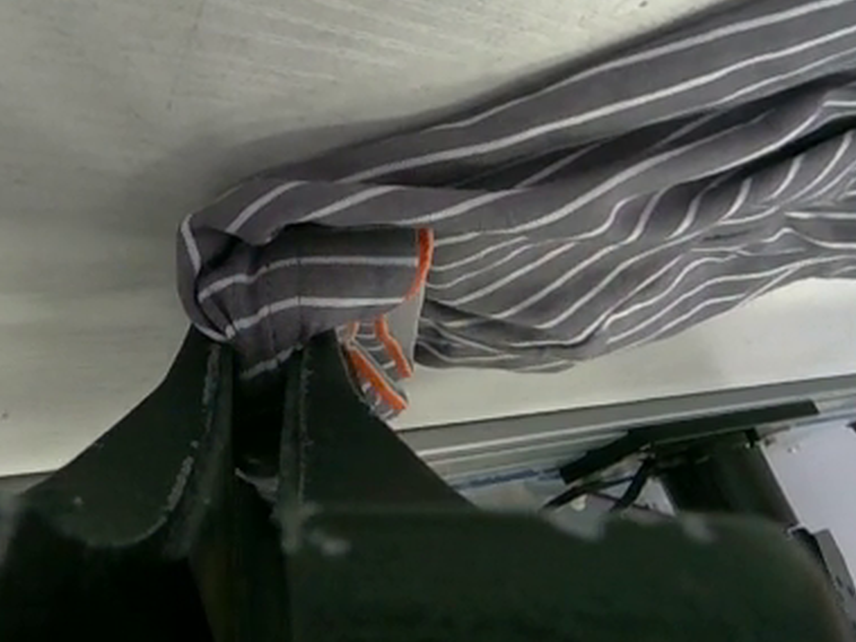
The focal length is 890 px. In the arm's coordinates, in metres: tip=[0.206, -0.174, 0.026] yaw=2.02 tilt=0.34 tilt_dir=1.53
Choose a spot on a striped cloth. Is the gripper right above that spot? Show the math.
Striped cloth: pixel (832, 125)
Going straight down, the gripper lands at: (252, 244)
Error right in the picture ≈ 0.114 m
Error up in the picture ≈ 0.000 m
Picture right, in the arm's axes = (cos(yaw), sin(yaw)) = (cos(2.02), sin(2.02)) = (-0.434, 0.901)
Picture up, in the arm's axes = (-sin(yaw), cos(yaw)) = (-0.901, -0.434)
Move = error right · picture right + error up · picture up = 0.114 · (-0.434, 0.901) + 0.000 · (-0.901, -0.434) = (-0.049, 0.103) m
Target = tip + move = (0.206, -0.174) + (-0.049, 0.103) = (0.157, -0.071) m
Length of the move = √((-0.049)² + 0.103²) = 0.114 m
Lined up (within 0.02 m)? 0.114 ≥ 0.02, so no
